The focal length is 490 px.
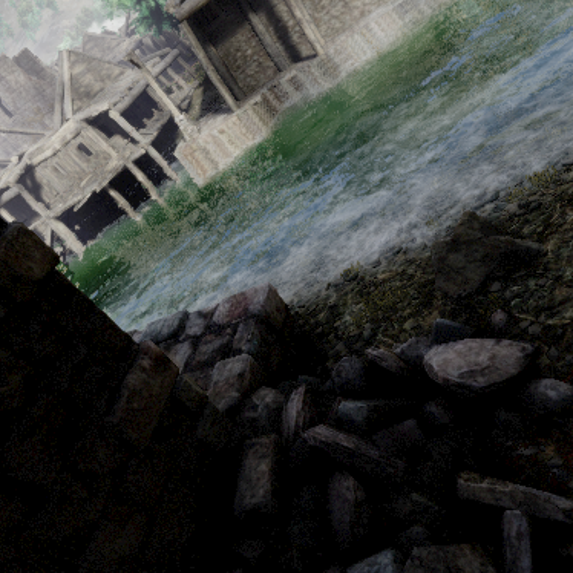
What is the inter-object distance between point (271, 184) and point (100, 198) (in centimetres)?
1713

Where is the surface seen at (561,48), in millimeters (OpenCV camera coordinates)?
(6465, -5631, 10983)

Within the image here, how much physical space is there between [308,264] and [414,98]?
7.75 metres

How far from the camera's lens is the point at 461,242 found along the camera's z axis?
6.02 meters

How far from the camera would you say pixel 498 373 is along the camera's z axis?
402 centimetres

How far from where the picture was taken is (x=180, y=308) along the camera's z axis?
43.5 feet

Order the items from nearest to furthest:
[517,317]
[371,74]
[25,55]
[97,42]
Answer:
[517,317], [371,74], [25,55], [97,42]

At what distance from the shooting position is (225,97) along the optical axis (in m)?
22.2

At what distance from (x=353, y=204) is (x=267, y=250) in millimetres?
2575

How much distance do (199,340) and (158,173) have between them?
24101 mm

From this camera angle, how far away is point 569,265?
4995mm

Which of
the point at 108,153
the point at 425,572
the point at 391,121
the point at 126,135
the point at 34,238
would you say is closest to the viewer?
the point at 425,572

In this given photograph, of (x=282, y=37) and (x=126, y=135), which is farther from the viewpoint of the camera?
(x=126, y=135)

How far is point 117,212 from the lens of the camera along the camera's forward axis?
29004 millimetres

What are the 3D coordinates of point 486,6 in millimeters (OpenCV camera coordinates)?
(6997, -9832, 16241)

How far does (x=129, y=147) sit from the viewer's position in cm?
2591

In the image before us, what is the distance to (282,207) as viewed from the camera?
14483 mm

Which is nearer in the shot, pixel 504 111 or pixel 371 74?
pixel 504 111

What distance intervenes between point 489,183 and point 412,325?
353cm

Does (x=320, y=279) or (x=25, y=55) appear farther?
(x=25, y=55)

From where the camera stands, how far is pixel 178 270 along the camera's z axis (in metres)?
16.2

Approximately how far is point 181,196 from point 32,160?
469 inches

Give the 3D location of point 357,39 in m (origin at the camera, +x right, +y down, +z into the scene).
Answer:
(3.05, -10.68, 20.10)
